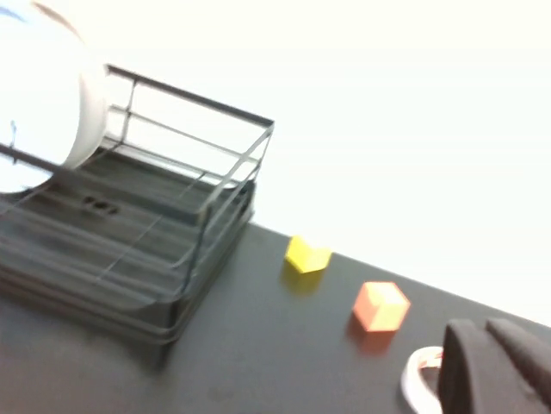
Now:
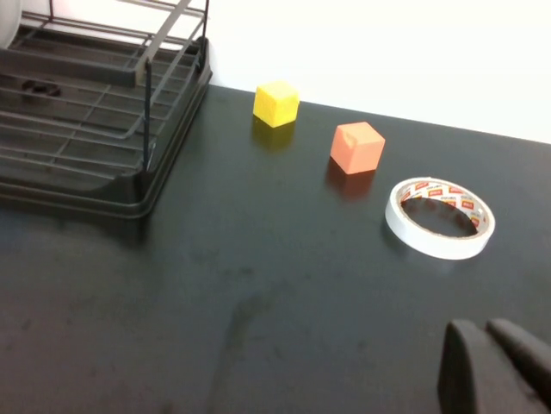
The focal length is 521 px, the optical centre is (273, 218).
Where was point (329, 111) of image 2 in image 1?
[358, 266]
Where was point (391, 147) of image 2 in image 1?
[415, 311]
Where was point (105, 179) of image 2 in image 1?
[144, 302]
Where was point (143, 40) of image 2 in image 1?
[198, 176]
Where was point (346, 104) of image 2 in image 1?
[373, 261]
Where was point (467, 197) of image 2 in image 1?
hidden
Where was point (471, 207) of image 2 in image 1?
hidden
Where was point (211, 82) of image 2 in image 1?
[250, 220]
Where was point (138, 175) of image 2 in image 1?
[176, 302]
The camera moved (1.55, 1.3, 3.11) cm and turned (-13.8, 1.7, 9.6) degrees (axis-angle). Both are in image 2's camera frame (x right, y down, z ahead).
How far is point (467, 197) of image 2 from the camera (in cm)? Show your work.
Same point in image 1: hidden, so can't triangulate
Depth ≈ 53.4 cm
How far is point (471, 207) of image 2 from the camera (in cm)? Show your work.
Same point in image 1: hidden, so can't triangulate
Depth ≈ 52.9 cm
